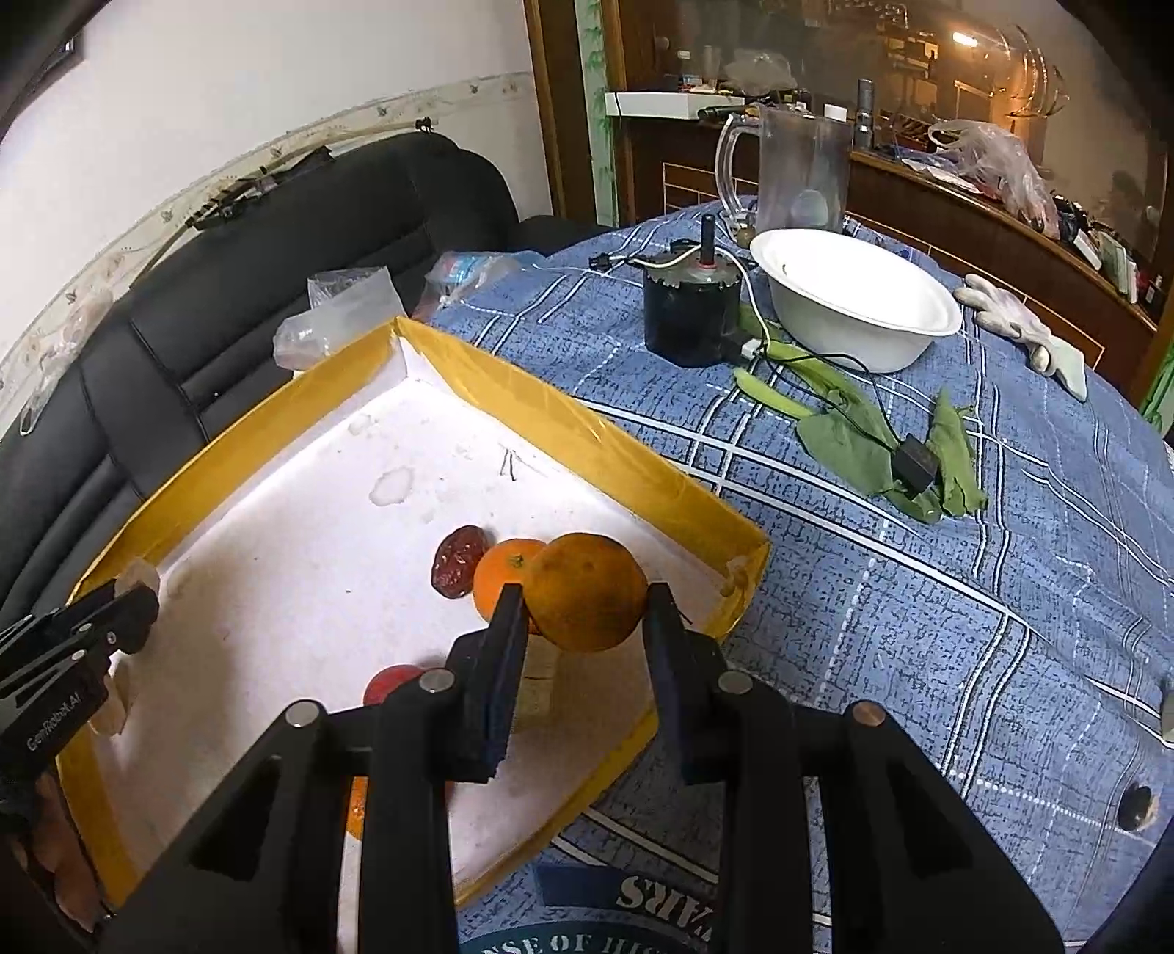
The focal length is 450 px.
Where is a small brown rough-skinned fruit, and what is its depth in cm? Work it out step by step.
Pixel: (458, 555)
Opposite edges: (444, 595), (472, 525)
Size in the image = sqrt((472 - 444)^2 + (595 - 525)^2) = 75 px
Physical size ≈ 2.9 cm
Depth = focal length * physical size / size in the image = 450 * 2.9 / 75 = 17.4 cm
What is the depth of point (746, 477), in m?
0.180
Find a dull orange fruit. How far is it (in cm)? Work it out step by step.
Pixel: (507, 561)
Opposite edges: (475, 605), (525, 538)
Size in the image = sqrt((525 - 475)^2 + (605 - 538)^2) = 84 px
Physical size ≈ 2.9 cm
Depth = focal length * physical size / size in the image = 450 * 2.9 / 84 = 15.5 cm
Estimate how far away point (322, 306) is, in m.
0.495
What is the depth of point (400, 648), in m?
0.156
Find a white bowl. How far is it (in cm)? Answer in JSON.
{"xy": [845, 296], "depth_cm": 26.7}
